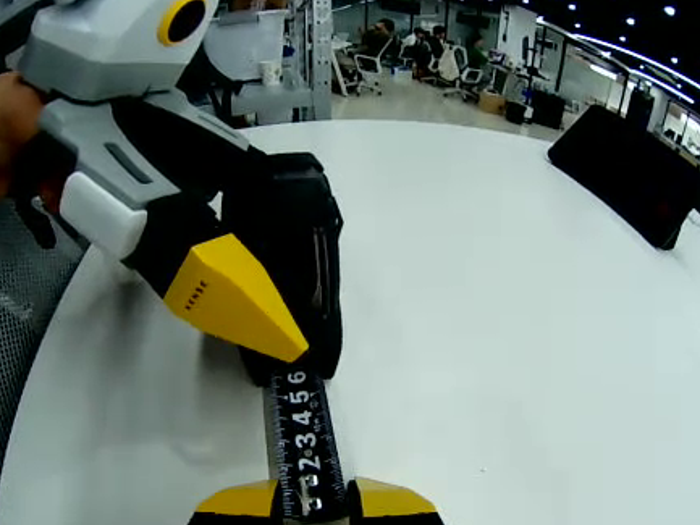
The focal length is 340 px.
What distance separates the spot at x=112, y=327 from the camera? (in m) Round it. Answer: about 0.16 meters
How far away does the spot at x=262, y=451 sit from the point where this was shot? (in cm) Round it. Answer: about 12 centimeters
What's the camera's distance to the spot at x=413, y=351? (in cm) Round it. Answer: about 16 centimeters
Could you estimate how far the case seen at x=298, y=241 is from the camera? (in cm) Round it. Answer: about 12 centimeters
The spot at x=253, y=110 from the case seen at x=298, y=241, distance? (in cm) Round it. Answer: about 91 centimeters
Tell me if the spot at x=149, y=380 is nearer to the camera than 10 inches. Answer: yes
